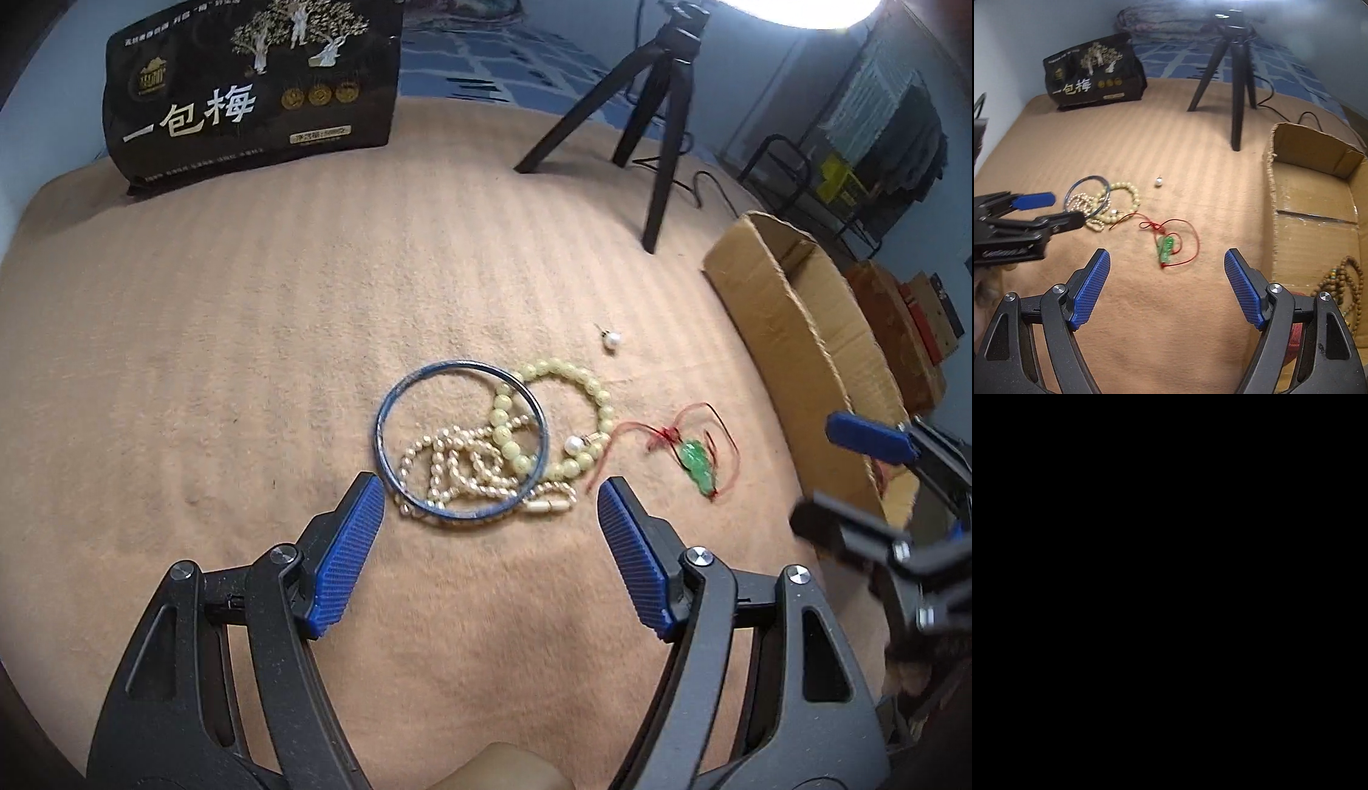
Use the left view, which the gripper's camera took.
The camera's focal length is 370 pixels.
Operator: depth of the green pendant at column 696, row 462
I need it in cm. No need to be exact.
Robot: 17 centimeters
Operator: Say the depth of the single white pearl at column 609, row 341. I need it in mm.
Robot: 190 millimeters
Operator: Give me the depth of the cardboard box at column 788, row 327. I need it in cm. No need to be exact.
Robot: 18 centimeters
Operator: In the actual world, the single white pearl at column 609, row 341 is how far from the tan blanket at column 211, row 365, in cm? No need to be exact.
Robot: 20 centimeters
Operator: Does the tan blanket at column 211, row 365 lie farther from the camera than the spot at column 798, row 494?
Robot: no
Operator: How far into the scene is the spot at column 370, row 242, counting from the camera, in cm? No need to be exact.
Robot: 19 centimeters
